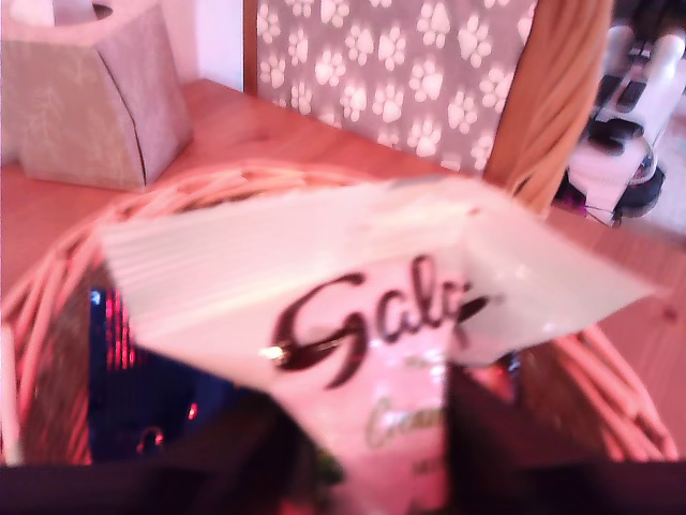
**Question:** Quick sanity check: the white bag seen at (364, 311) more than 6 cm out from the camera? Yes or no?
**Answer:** Yes.

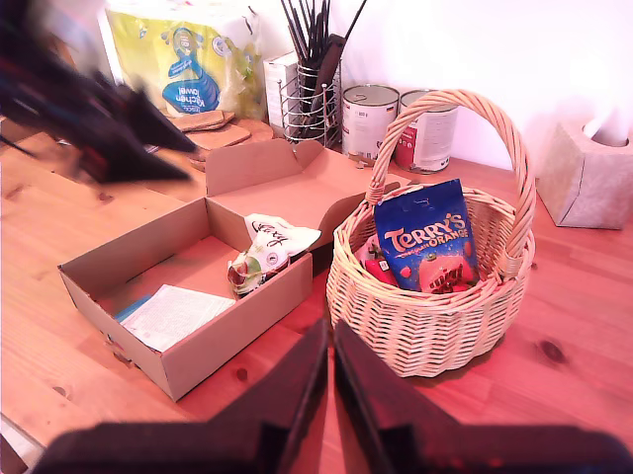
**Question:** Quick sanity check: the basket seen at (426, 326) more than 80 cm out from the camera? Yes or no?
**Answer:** No.

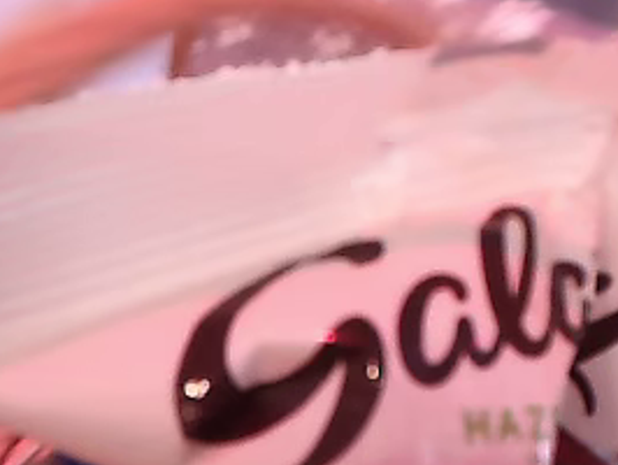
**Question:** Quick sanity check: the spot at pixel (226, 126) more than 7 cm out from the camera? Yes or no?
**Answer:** Yes.

